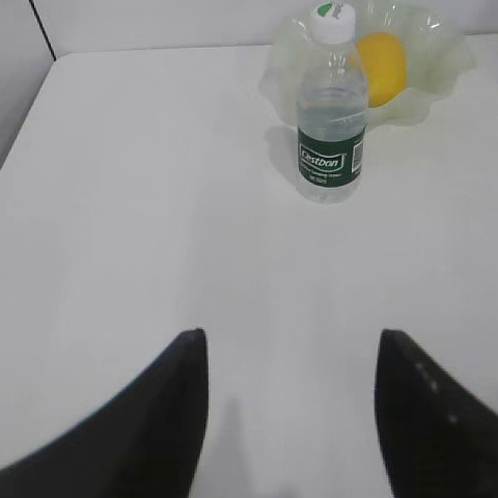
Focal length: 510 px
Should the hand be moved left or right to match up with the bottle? right
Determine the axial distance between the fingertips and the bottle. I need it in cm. about 30.5 cm
